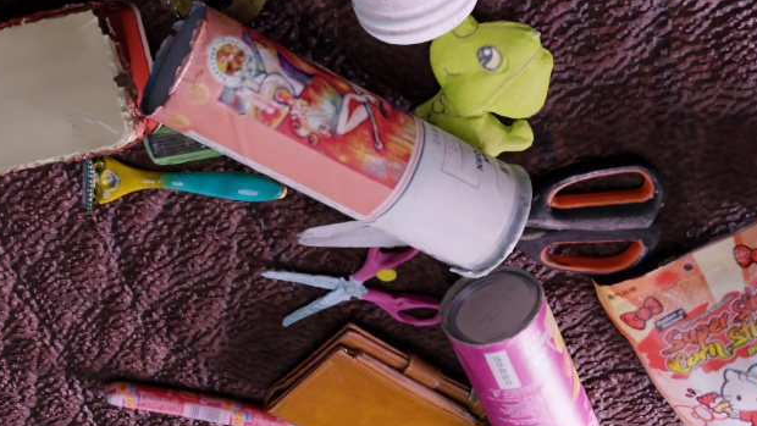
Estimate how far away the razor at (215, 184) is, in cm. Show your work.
Edges: (82, 199), (286, 188)
True size across the line of sight ≈ 12.9 cm
Apparent size = √((286 − 82)² + (199 − 188)²) = 204 px
Focal length ≈ 1120 px
Distance = focal length × true size / apparent size = 1120 × 12.9 / 204 = 70.8 cm
